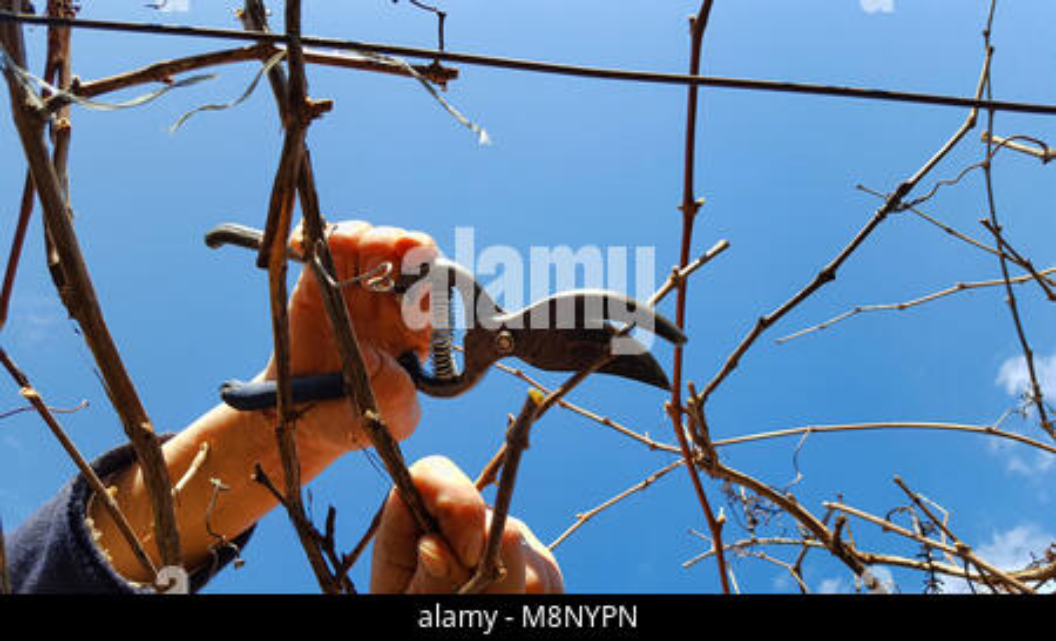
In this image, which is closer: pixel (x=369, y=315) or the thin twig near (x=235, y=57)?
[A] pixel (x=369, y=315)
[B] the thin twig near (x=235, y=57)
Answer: B
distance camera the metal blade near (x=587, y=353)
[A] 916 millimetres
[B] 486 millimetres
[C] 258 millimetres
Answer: B
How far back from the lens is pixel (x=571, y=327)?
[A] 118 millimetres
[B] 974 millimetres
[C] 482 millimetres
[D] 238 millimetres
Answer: C
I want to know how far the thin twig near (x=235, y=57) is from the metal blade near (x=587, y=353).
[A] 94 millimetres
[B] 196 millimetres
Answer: B
